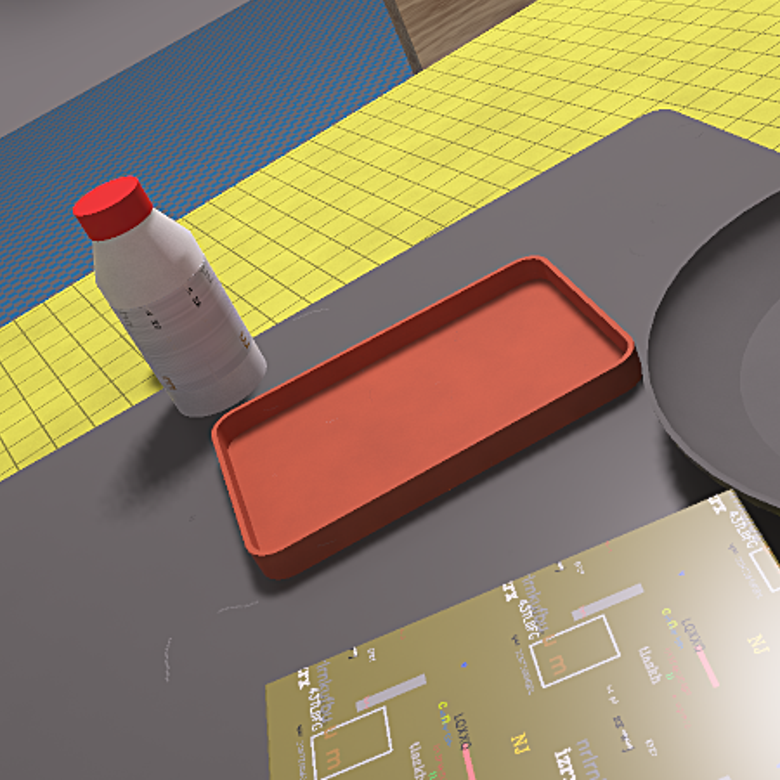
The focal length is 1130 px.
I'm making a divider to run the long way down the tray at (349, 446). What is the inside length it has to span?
around 16 cm
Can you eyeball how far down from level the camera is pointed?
around 33°
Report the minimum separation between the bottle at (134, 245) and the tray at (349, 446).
around 3 cm
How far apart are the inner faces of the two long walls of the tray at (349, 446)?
around 10 cm
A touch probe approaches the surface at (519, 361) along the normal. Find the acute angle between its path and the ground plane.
around 90°
